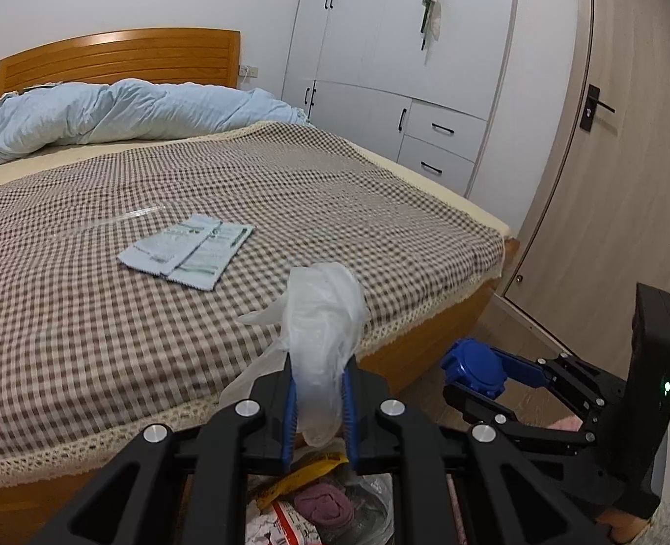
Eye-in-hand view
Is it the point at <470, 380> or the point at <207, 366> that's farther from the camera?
the point at <207, 366>
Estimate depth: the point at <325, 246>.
413 millimeters
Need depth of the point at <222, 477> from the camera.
51 millimeters
